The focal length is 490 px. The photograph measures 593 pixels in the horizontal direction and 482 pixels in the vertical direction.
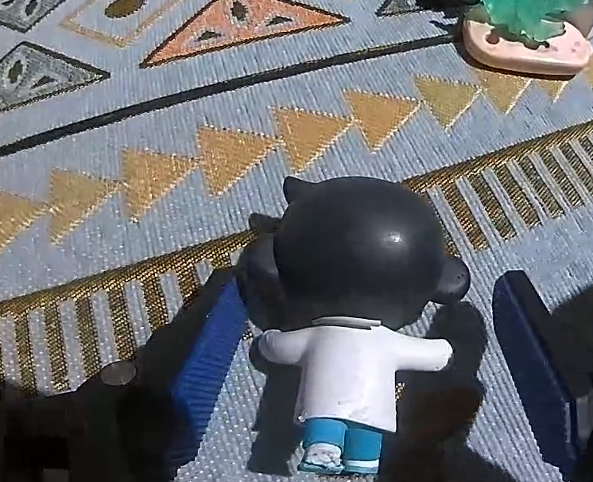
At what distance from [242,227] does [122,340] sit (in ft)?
0.16

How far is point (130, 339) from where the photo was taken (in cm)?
12.5

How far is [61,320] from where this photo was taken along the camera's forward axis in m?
0.13

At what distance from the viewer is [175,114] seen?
16.0 cm

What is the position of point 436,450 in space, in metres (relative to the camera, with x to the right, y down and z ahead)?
(0.033, 0.054, 0.113)

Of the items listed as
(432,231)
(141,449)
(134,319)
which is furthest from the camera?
(134,319)

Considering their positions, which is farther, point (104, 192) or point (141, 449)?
point (104, 192)

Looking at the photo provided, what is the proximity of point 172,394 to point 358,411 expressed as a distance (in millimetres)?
37

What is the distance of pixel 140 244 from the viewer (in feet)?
0.45

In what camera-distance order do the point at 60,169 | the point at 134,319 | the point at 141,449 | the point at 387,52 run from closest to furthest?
the point at 141,449, the point at 134,319, the point at 60,169, the point at 387,52

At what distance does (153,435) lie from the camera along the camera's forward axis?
0.08 meters

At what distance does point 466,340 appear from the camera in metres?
0.13

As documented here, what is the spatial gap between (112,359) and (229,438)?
37 millimetres

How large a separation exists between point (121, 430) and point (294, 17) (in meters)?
0.17

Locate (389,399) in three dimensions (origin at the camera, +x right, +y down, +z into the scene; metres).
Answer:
(0.019, 0.034, 0.098)

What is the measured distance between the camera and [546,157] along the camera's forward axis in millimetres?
154

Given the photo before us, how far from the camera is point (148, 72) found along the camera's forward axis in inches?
6.65

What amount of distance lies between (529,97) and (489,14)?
0.123 feet

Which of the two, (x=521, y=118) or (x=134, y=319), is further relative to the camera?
(x=521, y=118)

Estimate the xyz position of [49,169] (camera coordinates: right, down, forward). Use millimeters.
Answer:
(-84, -20, 149)

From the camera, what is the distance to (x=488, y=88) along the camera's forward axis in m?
0.17

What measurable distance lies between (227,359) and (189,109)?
0.09 m
